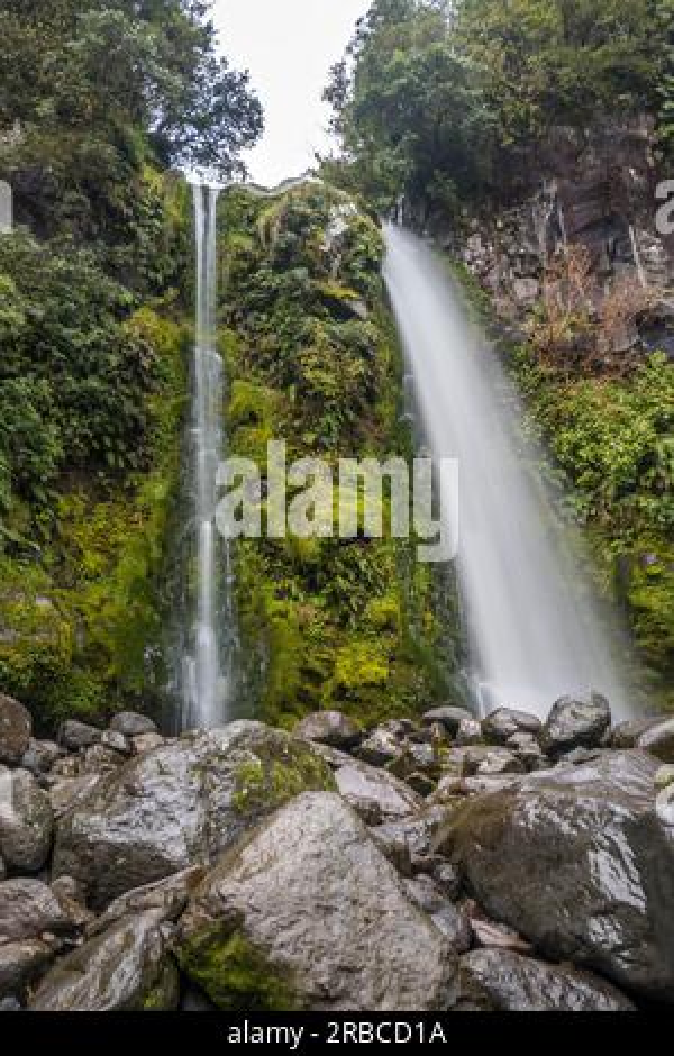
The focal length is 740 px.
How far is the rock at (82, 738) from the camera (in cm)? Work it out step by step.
Endpoints: (57, 735), (101, 735)
Physical size: about 35.6 cm
Size in pixels = 101 - 57 = 44 px
Depth = focal length * physical size / size in pixels = 740 * 35.6 / 44 = 598.7 cm
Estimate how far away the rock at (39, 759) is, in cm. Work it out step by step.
Endpoints: (50, 740), (30, 772)
Physical size: about 27.9 cm
Size in pixels = sqrt((50 - 30)^2 + (772 - 740)^2) = 38 px
Depth = focal length * physical size / size in pixels = 740 * 27.9 / 38 = 543.3 cm
